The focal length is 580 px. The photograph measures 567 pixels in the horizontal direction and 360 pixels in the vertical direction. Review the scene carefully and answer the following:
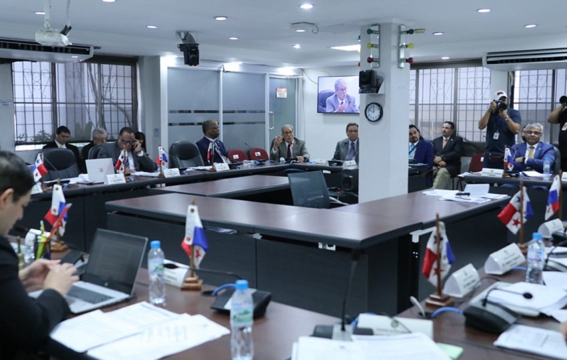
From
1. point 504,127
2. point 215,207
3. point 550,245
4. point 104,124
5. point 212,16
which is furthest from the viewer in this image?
point 104,124

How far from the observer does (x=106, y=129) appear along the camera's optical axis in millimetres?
8844

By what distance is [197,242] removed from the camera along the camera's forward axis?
2328 mm

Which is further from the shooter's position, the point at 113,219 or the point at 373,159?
the point at 373,159

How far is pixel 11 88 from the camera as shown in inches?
303

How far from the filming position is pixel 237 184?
5.16m

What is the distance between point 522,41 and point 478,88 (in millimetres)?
1442

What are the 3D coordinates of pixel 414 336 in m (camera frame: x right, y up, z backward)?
(0.37, -0.44, -1.63)

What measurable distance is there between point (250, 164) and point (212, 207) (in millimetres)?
3627

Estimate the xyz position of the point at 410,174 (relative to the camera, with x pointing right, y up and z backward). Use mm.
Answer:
(1625, 72, -7375)

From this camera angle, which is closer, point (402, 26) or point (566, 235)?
point (566, 235)

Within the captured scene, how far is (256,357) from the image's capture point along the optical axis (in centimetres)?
162

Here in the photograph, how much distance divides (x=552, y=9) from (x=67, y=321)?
553 cm

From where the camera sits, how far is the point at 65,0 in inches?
203

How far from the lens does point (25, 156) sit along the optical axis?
25.7 feet

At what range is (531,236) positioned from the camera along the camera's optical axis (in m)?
5.56

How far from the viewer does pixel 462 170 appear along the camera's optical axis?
30.9ft

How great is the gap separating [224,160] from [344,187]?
1.68 m

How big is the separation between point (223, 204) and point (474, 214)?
174cm

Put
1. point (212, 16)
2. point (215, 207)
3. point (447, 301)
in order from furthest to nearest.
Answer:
point (212, 16) → point (215, 207) → point (447, 301)

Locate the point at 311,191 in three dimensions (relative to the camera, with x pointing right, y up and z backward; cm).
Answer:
(24, -9, -490)

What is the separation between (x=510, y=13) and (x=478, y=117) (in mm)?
3536

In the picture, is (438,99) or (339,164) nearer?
(339,164)
